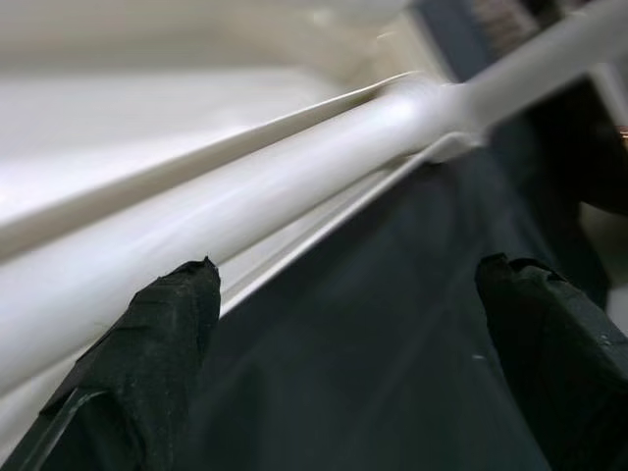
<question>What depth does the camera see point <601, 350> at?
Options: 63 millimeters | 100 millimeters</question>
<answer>63 millimeters</answer>
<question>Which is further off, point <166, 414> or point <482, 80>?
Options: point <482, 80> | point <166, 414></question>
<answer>point <482, 80></answer>
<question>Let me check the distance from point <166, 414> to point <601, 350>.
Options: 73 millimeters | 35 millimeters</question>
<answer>73 millimeters</answer>
